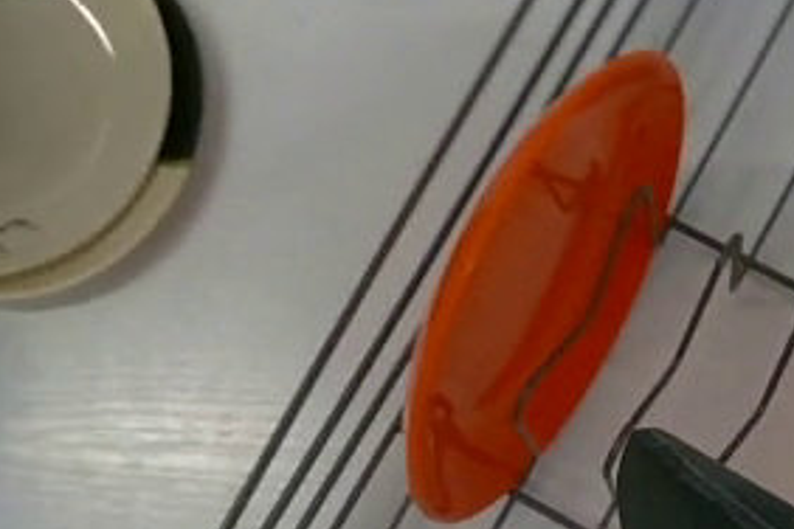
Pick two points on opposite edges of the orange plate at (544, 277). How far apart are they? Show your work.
Physical size: about 14.0 cm
Edges: (425, 512), (654, 54)
Apparent size = sqrt((654 - 425)^2 + (512 - 54)^2) = 512 px
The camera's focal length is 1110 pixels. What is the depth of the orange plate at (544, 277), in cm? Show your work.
Depth = focal length * physical size / apparent size = 1110 * 14.0 / 512 = 30.4 cm
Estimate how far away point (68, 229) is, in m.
0.42
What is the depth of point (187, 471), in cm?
40.4
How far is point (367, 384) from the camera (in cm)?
40.3
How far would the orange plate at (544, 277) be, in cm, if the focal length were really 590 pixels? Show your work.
Depth = focal length * physical size / apparent size = 590 * 14.0 / 512 = 16.1 cm
